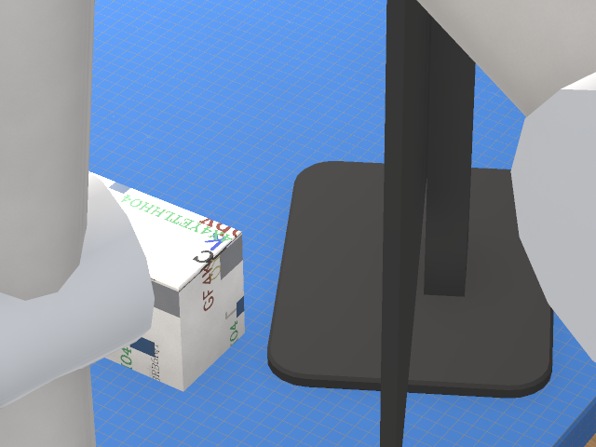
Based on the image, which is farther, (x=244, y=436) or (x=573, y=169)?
(x=244, y=436)

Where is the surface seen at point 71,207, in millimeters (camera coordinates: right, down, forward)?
(-106, -8, 1163)

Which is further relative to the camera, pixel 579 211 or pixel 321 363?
pixel 321 363

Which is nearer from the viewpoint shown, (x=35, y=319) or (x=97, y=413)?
(x=35, y=319)

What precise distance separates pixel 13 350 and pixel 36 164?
0.105 m

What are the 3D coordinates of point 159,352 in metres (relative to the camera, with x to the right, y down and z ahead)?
(-0.081, 0.076, 1.467)

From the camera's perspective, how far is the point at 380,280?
1.541 meters

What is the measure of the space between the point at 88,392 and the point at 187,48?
548mm

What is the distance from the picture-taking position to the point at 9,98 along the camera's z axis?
1094 mm

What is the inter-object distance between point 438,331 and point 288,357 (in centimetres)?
9.3

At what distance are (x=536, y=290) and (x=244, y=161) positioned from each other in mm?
237

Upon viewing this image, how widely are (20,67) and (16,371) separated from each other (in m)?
0.175

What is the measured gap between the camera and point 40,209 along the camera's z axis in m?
1.146

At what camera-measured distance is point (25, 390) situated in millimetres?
1206

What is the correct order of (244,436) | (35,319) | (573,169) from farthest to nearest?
(244,436), (35,319), (573,169)

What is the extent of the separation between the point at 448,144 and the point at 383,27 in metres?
0.344

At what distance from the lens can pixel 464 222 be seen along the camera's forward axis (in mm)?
1494

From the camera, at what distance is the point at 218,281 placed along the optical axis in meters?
1.465

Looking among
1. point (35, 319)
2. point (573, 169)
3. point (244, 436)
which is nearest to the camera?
point (573, 169)

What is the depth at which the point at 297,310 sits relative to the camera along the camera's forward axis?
59.80 inches

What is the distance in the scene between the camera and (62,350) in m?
1.203

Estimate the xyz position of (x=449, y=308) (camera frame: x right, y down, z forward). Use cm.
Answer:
(9.2, 5.2, 151.9)

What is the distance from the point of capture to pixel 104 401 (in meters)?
1.468
